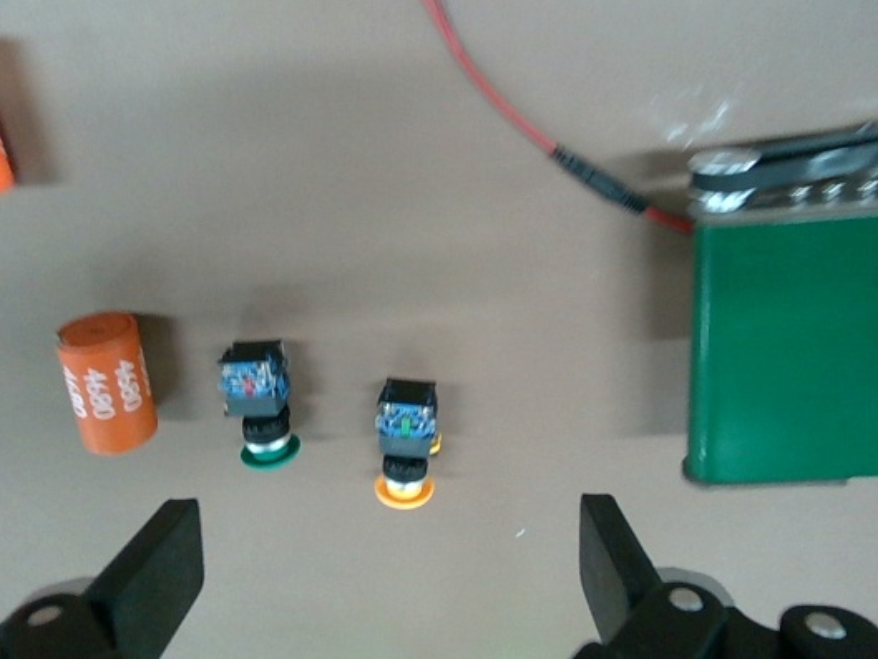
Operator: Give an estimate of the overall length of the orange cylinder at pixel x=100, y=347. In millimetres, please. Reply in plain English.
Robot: The actual length of the orange cylinder at pixel x=100, y=347 is close to 88 mm.
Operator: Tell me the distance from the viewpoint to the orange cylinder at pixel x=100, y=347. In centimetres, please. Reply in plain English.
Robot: The distance between the lens and the orange cylinder at pixel x=100, y=347 is 37.7 cm.
